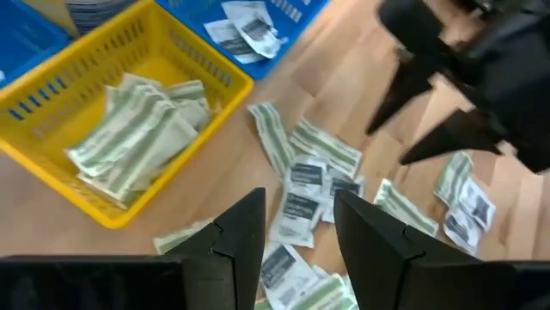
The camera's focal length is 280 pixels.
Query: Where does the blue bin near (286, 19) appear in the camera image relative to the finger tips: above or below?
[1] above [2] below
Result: 1
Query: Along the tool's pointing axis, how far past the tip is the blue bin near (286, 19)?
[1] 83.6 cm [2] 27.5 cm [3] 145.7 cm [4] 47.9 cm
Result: 2
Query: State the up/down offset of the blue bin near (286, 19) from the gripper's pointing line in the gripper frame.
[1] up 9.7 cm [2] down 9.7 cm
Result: 1
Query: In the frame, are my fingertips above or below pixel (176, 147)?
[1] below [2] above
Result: 1
